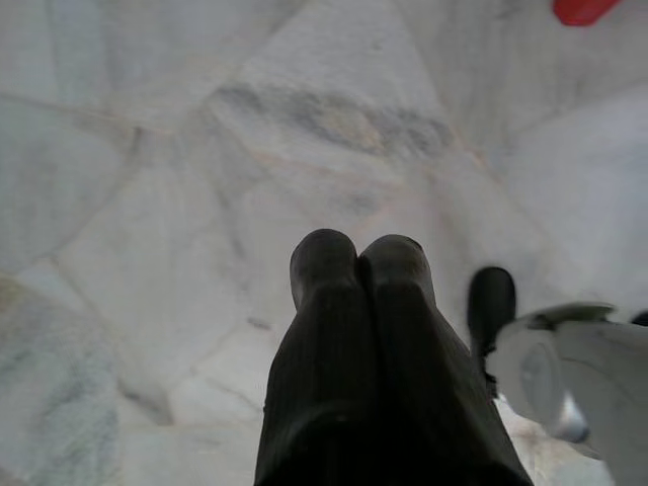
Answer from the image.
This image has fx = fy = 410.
### Please report the distance between the lens and the spot at (67, 372). Use m. Reply in plain English.
Its depth is about 0.712 meters.

### Please report the distance between the lens and the spot at (57, 407). Use m. Reply in plain English.
Its depth is about 0.718 meters.

### Please report the distance between the lens and the spot at (25, 98). Use m. Reply in plain English.
Its depth is about 0.756 meters.

### Please report the distance between the lens and the spot at (145, 198). Use m. Reply in plain English.
Its depth is about 0.679 meters.

### Please report the distance between the lens and the spot at (214, 63). Use m. Reply in plain English.
Its depth is about 0.652 meters.

